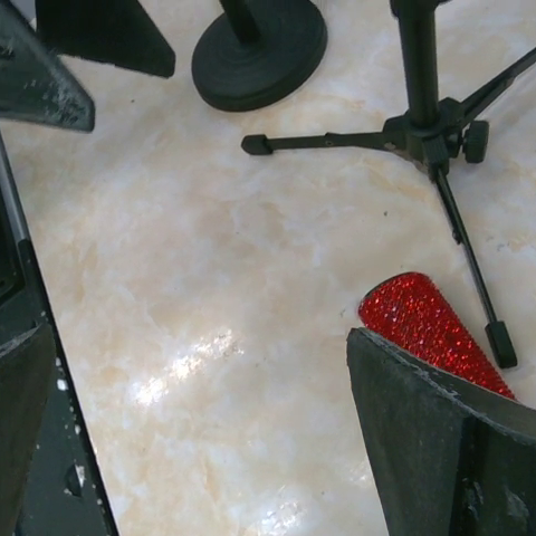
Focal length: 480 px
side offset from the gripper to the round-based stand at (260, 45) (cm):
right by 4
